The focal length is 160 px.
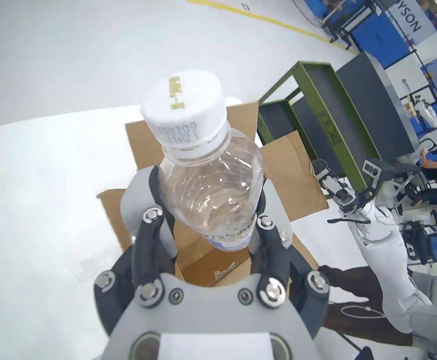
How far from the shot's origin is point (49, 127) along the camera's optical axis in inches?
15.48

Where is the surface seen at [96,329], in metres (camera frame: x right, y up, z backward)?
(-0.266, -0.340, -0.341)

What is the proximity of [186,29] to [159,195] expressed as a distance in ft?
6.937

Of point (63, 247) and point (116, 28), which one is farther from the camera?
point (116, 28)

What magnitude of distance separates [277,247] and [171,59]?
5.722ft

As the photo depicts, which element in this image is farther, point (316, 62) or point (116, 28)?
point (116, 28)

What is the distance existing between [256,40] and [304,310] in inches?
110.30

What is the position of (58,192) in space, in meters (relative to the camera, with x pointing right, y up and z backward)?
(-0.371, -0.028, -0.374)

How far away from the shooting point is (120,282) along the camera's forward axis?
70mm

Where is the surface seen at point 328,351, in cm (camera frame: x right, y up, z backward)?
(105.6, -154.3, -130.3)

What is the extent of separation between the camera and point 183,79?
7.6cm

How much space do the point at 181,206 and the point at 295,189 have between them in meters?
0.416

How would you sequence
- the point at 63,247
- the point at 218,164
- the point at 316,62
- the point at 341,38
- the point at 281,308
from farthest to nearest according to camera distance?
the point at 341,38 → the point at 316,62 → the point at 63,247 → the point at 218,164 → the point at 281,308

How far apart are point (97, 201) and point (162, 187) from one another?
15.70 inches

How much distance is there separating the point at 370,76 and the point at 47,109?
6.623 ft

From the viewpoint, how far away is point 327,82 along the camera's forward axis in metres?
0.878

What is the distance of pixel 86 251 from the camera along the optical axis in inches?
14.64

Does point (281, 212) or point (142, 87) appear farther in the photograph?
point (142, 87)

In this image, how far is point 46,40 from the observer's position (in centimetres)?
96.3

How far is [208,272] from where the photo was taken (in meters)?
0.363

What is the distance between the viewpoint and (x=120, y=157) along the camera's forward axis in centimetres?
45.4

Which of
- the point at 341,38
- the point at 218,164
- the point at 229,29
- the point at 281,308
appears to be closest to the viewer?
the point at 281,308

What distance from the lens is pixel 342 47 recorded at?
376.8 centimetres
